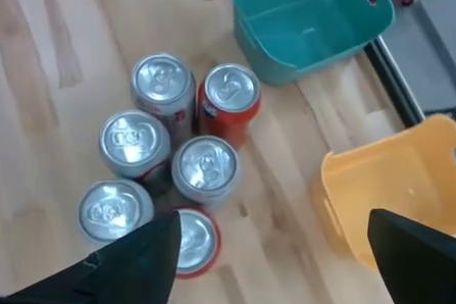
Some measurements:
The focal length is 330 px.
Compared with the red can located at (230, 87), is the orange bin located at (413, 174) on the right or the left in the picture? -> Right
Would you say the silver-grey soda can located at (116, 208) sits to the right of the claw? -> No
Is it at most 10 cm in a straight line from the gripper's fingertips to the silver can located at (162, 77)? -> No
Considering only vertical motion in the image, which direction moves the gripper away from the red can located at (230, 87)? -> Down
